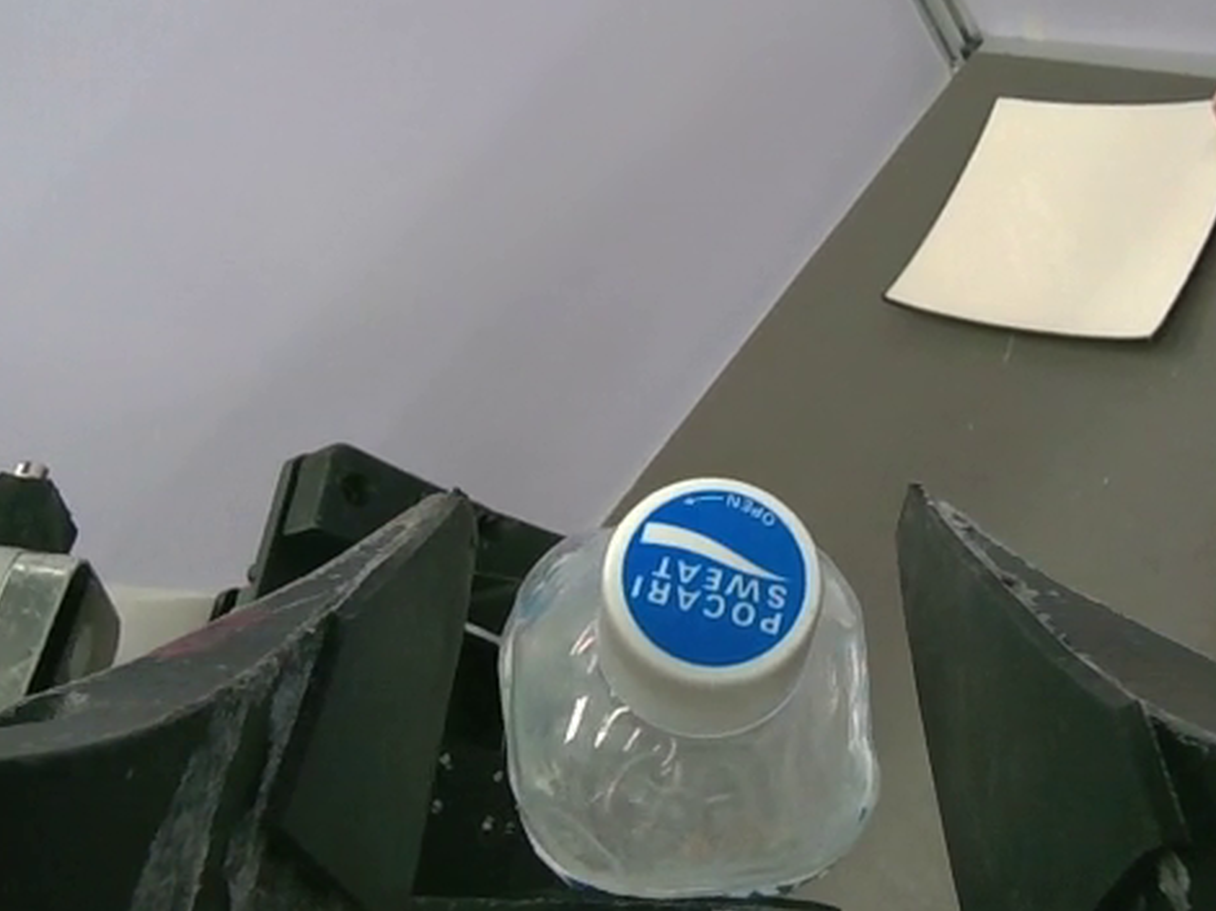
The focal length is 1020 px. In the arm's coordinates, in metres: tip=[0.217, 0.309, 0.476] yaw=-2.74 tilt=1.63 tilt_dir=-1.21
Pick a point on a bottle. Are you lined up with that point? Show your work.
Bottle: at (679, 645)
Spot straight below the gripper: below the picture
Error right in the picture: about -0.006 m
Error up in the picture: about -0.015 m, ignoring height (the point only appears above the landing spot because of the viewpoint)
Picture right, in the arm's axes = (cos(yaw), sin(yaw)) = (cos(-2.74), sin(-2.74)) = (-0.920, -0.391)
Picture up, in the arm's axes = (-sin(yaw), cos(yaw)) = (0.391, -0.920)
Move = error right * picture right + error up * picture up = -0.006 * (-0.920, -0.391) + (-0.015) * (0.391, -0.920) = (0.000, 0.016) m
Goal = tip + move = (0.217, 0.309) + (0.000, 0.016) = (0.217, 0.325) m
Length of the move = sqrt(0.000^2 + 0.016^2) = 0.016 m
Lined up (within 0.02 m)? 0.016 < 0.02, so yes
